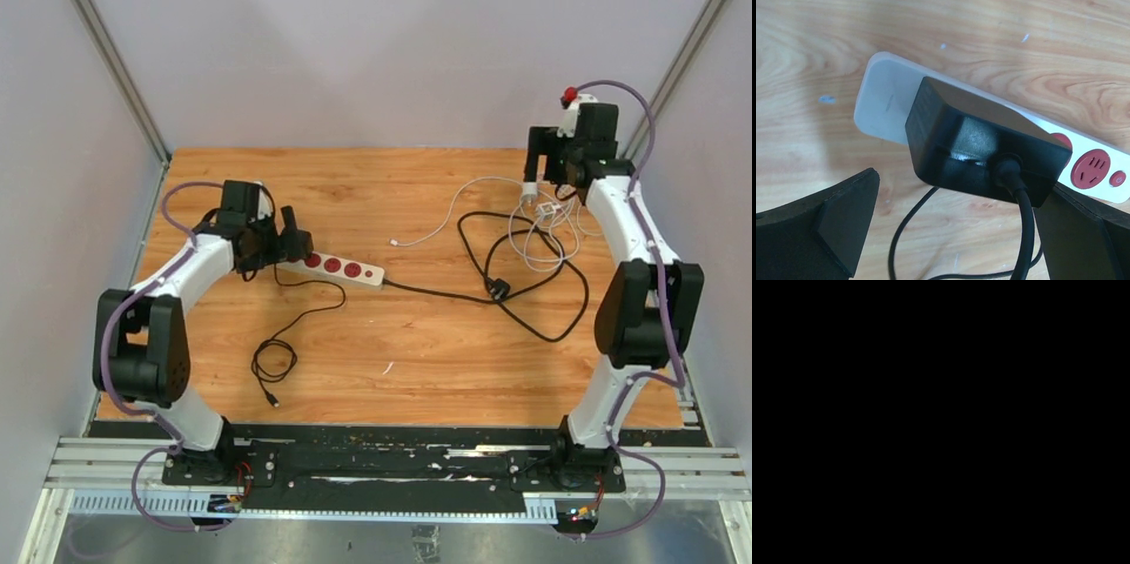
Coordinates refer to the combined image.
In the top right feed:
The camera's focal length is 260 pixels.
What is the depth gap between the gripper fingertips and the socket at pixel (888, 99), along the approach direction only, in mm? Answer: 27 mm
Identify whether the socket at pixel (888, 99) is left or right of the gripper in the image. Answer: left
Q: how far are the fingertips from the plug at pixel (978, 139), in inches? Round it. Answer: 2 in
